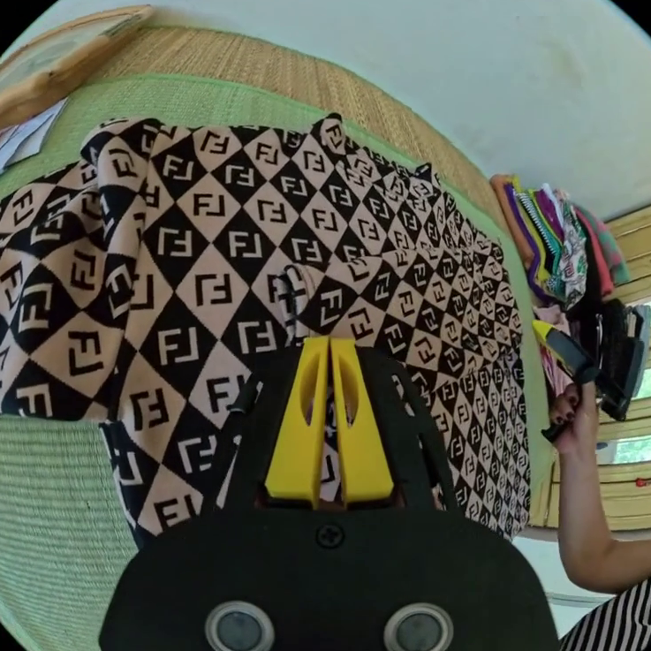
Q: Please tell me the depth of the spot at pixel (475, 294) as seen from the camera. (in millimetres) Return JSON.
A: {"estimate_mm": 309}
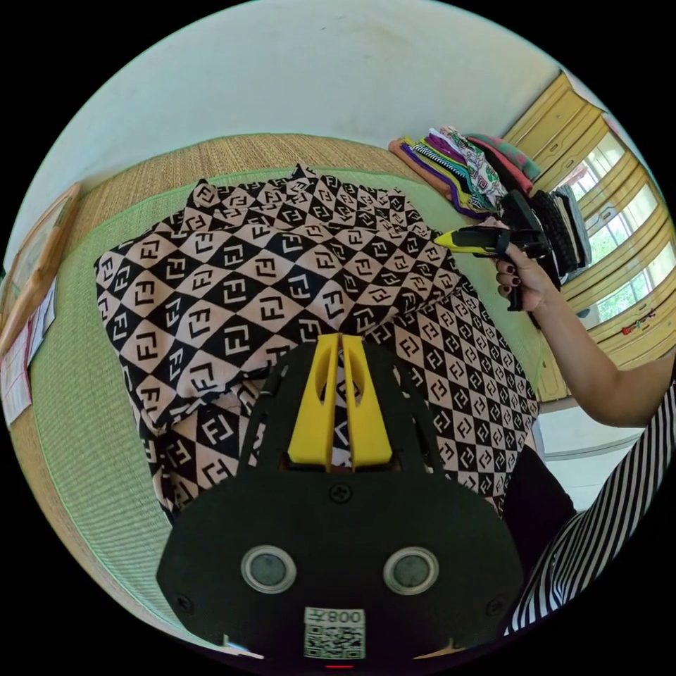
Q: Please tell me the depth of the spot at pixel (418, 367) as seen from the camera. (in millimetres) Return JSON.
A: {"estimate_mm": 232}
